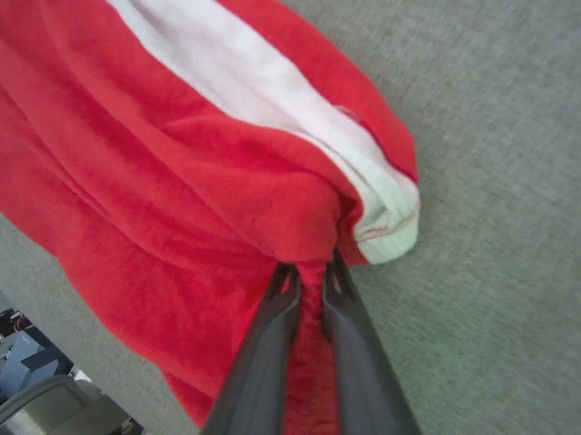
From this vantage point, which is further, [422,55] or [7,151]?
[7,151]

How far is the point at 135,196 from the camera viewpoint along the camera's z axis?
12.9cm

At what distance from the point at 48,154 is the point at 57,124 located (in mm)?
19

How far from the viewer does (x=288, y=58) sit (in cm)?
10.7

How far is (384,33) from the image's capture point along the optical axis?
0.348ft

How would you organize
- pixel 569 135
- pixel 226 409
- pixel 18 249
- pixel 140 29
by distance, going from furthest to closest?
pixel 18 249 > pixel 140 29 > pixel 569 135 > pixel 226 409

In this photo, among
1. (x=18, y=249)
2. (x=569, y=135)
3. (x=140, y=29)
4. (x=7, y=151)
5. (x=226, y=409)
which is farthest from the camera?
(x=18, y=249)

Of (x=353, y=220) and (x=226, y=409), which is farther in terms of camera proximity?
(x=353, y=220)

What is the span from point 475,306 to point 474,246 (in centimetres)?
2.2

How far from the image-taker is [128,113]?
0.125m

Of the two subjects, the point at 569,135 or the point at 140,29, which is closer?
the point at 569,135

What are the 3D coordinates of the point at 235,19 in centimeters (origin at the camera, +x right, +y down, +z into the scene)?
(-2.0, -7.4, 11.1)

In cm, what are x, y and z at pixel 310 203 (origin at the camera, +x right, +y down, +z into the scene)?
(0.6, -0.4, 9.5)

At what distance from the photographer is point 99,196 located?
133mm

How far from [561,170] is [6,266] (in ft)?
0.934

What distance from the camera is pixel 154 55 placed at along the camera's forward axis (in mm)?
123

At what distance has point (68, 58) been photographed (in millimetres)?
134

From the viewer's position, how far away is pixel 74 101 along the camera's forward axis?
0.138 m

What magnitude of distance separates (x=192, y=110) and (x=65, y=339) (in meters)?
0.160

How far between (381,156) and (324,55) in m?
0.042

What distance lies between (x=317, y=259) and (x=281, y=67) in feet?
0.229

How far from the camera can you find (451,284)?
10.5 cm

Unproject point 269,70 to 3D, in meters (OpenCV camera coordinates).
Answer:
(-0.008, -0.053, 0.108)
